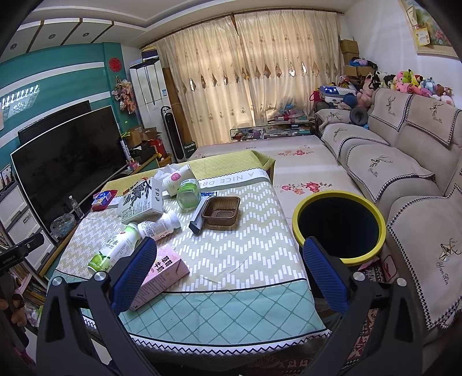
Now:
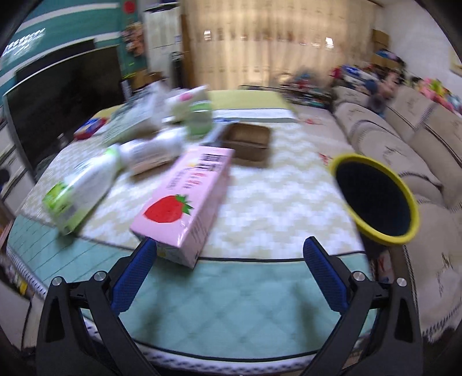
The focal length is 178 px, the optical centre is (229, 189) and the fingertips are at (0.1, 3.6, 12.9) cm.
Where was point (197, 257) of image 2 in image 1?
[192, 291]
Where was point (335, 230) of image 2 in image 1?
[281, 267]
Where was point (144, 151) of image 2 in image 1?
[153, 229]
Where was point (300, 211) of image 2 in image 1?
[257, 258]
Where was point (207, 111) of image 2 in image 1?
[193, 189]
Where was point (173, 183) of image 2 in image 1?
[174, 252]
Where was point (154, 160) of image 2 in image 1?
[160, 234]
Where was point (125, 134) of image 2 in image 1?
[138, 216]
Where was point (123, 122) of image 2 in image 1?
[135, 208]
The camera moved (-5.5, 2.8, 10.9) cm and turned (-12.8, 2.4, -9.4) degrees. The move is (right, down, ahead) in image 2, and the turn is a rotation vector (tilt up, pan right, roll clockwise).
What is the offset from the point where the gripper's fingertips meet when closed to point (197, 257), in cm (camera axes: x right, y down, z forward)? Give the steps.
Match in image 1: (192, 291)
Lens distortion: too large to triangulate
Estimated depth: about 13.6 cm
Right of the camera: about -2.6 cm
Down from the camera: about 5.5 cm
Offset = (right, down, depth) - fingertips = (-2.6, 5.5, 13.6) - (0.1, 3.6, 12.9) = (-2.7, 1.9, 0.7) cm
Would closing now pinch that exact spot? no
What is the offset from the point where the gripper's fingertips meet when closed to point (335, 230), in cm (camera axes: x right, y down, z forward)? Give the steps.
Match in image 1: (281, 267)
Lens distortion: too large to triangulate
Estimated depth: about 15.2 cm
Right of the camera: about 10.6 cm
Down from the camera: about 4.1 cm
Offset = (right, down, depth) - fingertips = (10.6, 4.1, 15.2) - (0.1, 3.6, 12.9) = (10.5, 0.5, 2.3) cm
Would closing now pinch that exact spot? no
